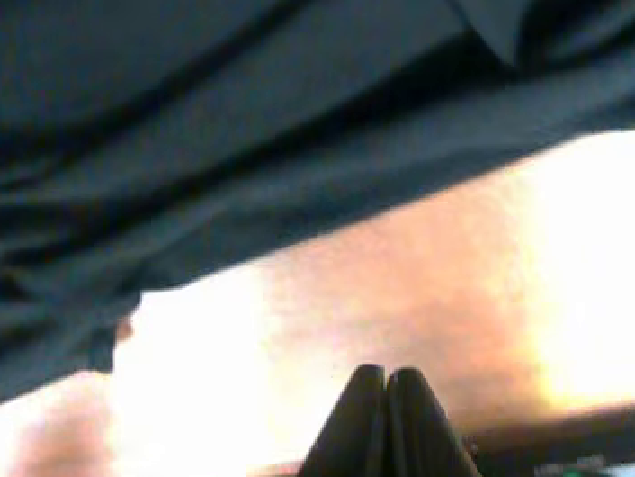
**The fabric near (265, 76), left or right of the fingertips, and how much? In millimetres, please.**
left by 55mm

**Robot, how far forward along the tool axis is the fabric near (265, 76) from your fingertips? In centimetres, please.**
about 18.4cm

